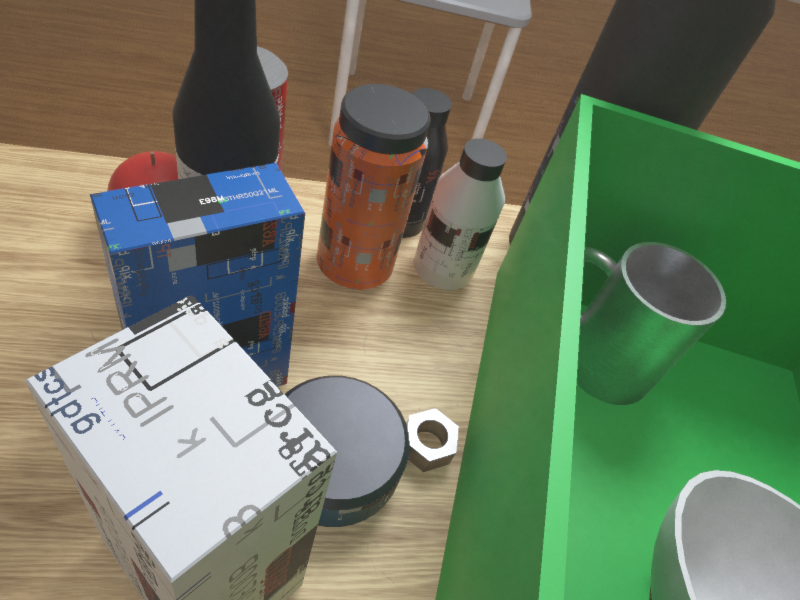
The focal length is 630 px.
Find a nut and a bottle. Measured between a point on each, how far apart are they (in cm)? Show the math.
Nut: pixel (440, 431), depth ≈ 40.6 cm
Bottle: pixel (462, 216), depth ≈ 43.8 cm
Offset across the image ≈ 14.5 cm
Depth offset = 43.8 − 40.6 = 3.2 cm
Total distance = √(offset across the image² + depth offset²) = √(14.5² + 3.2²) = 14.8 cm
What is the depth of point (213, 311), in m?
0.321
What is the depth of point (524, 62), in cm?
225.2
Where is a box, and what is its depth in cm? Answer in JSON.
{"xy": [189, 459], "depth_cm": 20.4}
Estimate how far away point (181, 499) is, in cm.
19.5
